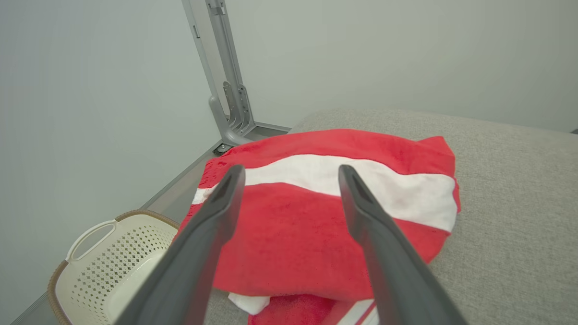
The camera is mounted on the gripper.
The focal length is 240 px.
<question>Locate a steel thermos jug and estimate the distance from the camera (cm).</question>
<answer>Steel thermos jug not found.</answer>
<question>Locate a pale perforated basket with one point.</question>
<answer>(116, 262)</answer>
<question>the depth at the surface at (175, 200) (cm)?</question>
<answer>78.7</answer>
